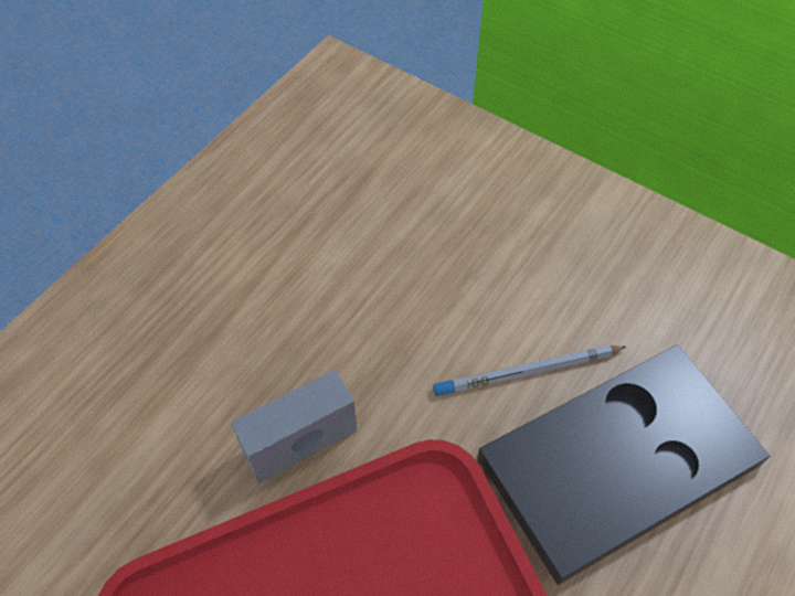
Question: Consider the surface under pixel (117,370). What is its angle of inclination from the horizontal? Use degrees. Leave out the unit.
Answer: 0

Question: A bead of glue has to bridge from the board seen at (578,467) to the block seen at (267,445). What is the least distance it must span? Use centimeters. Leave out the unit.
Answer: 8.0

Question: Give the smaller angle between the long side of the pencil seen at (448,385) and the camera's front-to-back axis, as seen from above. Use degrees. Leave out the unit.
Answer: 76

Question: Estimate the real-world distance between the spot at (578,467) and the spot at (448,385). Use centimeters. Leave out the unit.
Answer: 9.9

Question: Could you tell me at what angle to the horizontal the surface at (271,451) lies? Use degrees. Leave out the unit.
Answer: 89

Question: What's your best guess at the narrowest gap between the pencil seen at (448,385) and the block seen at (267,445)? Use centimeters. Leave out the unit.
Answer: 5.7

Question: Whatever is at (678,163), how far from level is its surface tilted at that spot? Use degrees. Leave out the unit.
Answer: 90

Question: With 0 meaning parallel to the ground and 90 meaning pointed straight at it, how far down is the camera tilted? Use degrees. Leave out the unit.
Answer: 57

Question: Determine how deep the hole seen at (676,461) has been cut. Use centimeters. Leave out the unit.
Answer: 0.8

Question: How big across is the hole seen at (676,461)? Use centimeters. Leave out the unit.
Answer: 2.8

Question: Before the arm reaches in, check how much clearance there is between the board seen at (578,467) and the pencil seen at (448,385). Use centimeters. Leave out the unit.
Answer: 1.8

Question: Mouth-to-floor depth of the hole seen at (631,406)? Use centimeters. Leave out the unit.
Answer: 1.4

